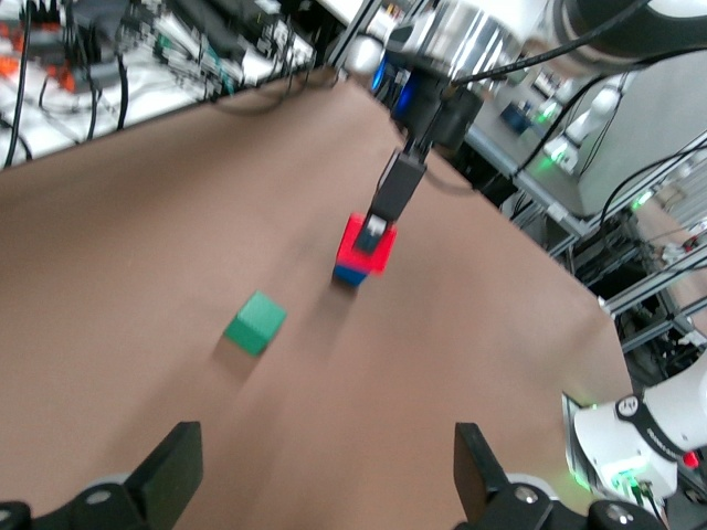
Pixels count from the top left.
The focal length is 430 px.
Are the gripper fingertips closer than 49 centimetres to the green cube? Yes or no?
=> yes
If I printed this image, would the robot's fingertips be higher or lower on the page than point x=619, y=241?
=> lower
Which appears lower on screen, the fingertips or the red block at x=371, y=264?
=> the fingertips
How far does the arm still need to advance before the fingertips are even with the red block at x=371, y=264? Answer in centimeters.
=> ~37.1 centimetres
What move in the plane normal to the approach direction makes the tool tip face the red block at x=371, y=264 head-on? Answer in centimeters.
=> right: 2.8 centimetres and up: 3.7 centimetres
